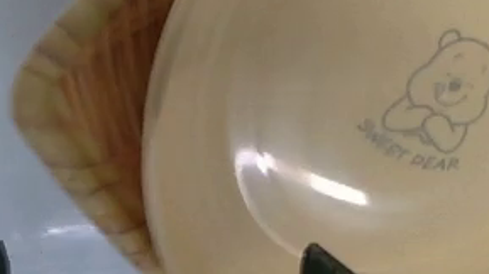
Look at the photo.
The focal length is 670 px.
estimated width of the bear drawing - 34 mm
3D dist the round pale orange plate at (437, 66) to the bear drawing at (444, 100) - 13 mm
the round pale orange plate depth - 201 mm
